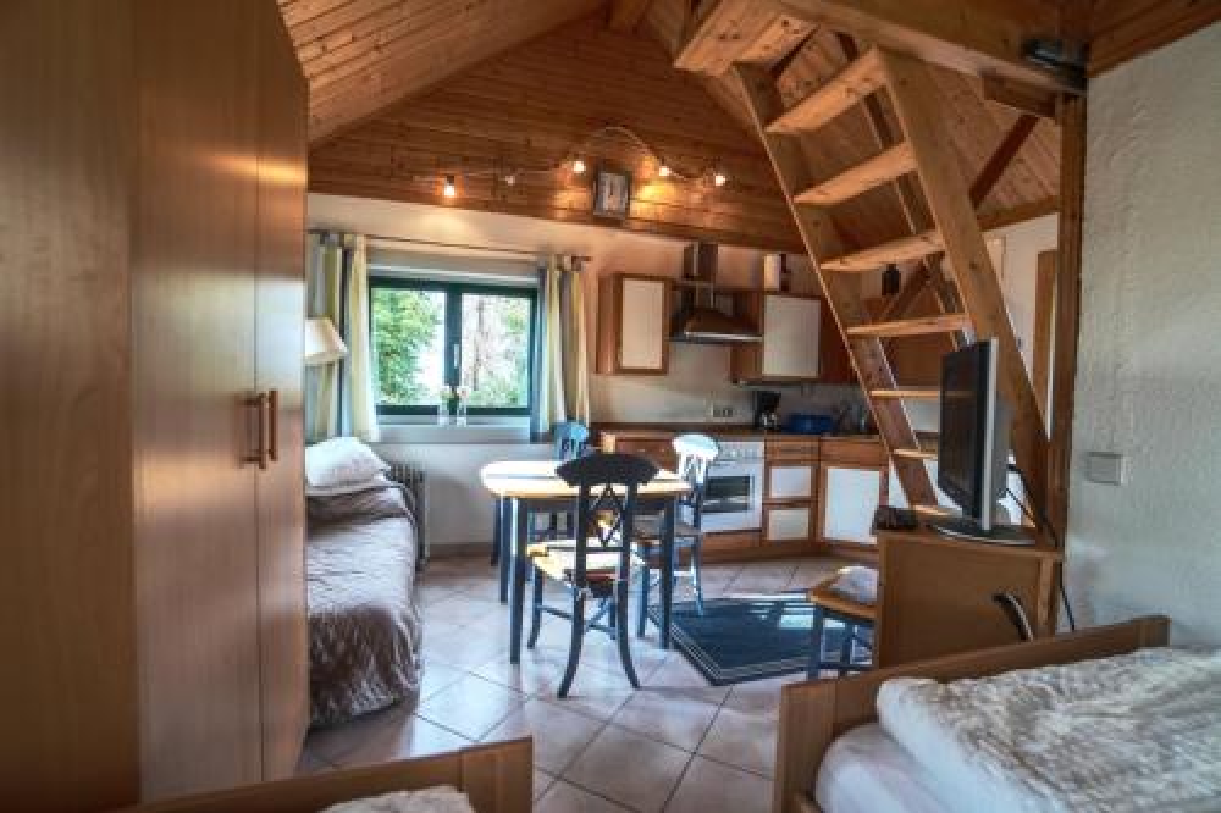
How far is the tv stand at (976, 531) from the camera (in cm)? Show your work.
Endpoints: (932, 524), (1034, 539)
True span ~ 31.1 cm
Span in pixels = sqrt((1034 - 932)**2 + (539 - 524)**2) = 103 px
Focal length ~ 620 px
Depth = focal length * true span / span in pixels = 620 * 31.1 / 103 = 187.2 cm
